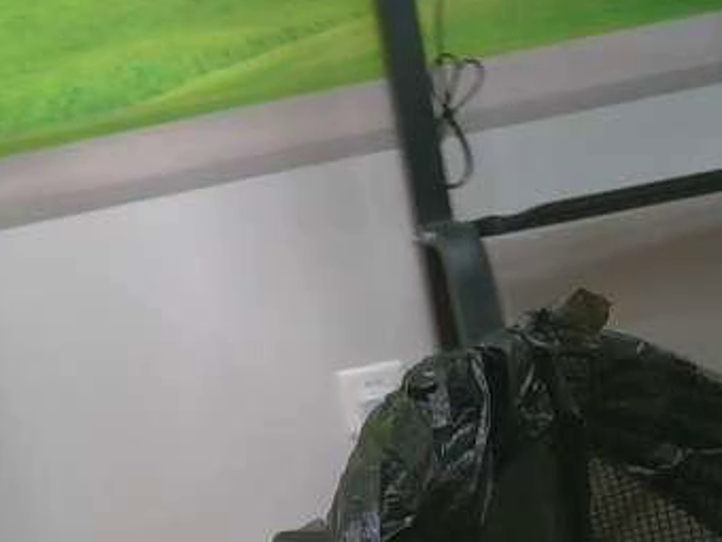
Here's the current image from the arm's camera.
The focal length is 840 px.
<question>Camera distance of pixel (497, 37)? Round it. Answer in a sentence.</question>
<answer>The depth of pixel (497, 37) is 1.06m.</answer>
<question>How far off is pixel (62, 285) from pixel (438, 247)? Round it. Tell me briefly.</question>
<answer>Straight-line distance, pixel (438, 247) to pixel (62, 285): 0.49m.</answer>
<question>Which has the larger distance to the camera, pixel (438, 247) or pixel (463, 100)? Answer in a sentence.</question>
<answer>Given pixel (438, 247) and pixel (463, 100), the farther one from the lens is pixel (463, 100).</answer>
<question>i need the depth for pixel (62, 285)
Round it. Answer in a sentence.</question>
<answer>The distance between the lens and pixel (62, 285) is 1.02m.</answer>
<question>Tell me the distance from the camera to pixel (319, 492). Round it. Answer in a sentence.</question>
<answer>Pixel (319, 492) is at a depth of 1.04m.</answer>
